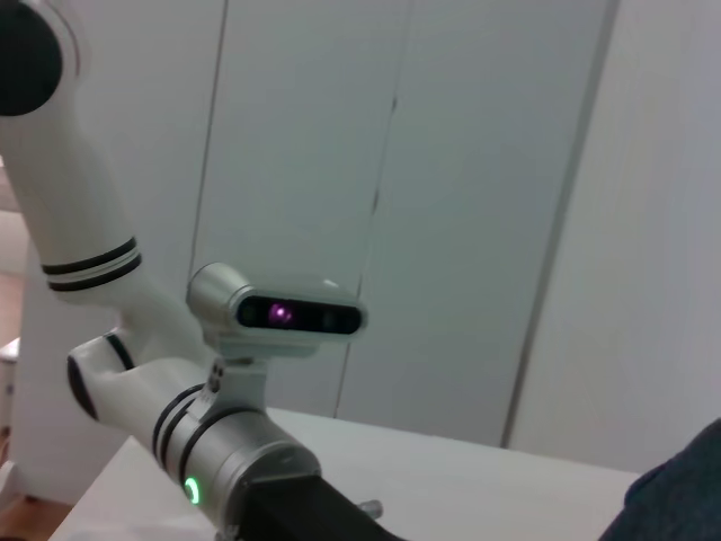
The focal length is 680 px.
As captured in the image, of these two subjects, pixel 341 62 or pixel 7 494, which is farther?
pixel 7 494

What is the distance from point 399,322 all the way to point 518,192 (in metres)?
0.360

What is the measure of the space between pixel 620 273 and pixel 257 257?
747 mm

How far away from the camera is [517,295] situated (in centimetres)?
135.0

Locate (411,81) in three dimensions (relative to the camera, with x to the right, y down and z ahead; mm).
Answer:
(82, -361, 1282)

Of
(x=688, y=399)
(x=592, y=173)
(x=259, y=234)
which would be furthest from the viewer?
(x=259, y=234)

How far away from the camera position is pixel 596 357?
1042 mm

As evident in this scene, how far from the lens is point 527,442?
1310mm

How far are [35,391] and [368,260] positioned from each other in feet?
2.791

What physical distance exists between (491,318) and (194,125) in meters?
0.724

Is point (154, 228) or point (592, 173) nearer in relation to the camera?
point (592, 173)

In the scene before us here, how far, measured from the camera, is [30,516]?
1634 millimetres

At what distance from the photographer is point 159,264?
150.8cm

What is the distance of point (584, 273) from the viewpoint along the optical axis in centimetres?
114.6

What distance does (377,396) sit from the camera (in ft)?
4.843

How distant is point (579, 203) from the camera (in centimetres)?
121.7

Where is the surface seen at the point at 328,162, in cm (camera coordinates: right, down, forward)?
(-7.9, -22.0, 134.8)

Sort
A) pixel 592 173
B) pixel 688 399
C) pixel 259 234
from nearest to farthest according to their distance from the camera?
pixel 688 399 → pixel 592 173 → pixel 259 234

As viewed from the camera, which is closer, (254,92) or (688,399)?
(688,399)

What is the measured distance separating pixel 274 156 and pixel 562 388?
2.308ft

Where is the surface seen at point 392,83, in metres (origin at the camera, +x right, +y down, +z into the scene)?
(0.046, -0.358, 1.289)

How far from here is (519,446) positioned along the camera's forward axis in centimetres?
135.6

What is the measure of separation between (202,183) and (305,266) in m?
0.274
